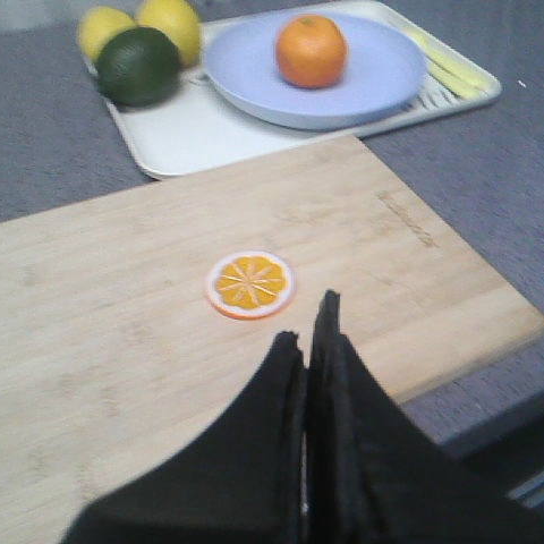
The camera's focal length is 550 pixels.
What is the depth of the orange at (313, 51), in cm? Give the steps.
Real size ~ 7.0 cm
Endpoints: (275, 51), (347, 51)
Size in the image = 347 - 275 = 72 px
Depth = focal length * real size / size in the image = 550 * 7.0 / 72 = 53.5 cm
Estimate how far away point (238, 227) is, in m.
0.41
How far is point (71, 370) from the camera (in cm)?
31.4
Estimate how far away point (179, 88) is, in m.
0.58
